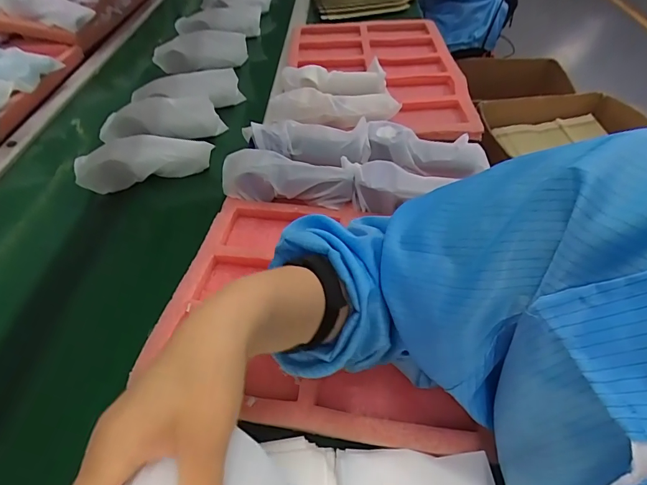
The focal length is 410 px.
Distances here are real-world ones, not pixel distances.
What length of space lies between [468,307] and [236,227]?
0.34 m

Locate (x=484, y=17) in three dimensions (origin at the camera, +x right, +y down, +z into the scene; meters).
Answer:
(0.533, -0.747, 1.352)

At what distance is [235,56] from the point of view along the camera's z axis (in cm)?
82.8

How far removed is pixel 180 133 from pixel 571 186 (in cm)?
60.6

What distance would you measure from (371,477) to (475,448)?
87 mm

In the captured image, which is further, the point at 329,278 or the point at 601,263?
the point at 329,278

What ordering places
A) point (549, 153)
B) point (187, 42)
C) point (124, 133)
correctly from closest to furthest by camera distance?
point (549, 153)
point (124, 133)
point (187, 42)

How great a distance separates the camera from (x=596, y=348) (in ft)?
0.61

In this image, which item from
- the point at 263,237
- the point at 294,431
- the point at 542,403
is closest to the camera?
the point at 542,403

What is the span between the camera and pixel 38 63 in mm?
749

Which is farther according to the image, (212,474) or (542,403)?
(542,403)

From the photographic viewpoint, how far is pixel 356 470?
0.33m

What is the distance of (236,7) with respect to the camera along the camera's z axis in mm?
929

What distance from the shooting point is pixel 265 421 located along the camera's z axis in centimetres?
36.1

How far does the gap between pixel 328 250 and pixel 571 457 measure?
0.20m

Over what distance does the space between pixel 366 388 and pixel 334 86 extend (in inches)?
21.40

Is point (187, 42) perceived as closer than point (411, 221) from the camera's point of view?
No

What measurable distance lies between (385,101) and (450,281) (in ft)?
1.46

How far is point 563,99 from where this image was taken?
118.2 cm

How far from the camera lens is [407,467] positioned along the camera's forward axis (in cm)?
32.5

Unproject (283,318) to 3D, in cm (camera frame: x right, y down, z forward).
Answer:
(-2.6, 4.9, 26.4)

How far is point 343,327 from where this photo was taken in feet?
1.05

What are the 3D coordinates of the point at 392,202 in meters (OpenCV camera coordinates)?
(0.085, -0.049, 0.501)
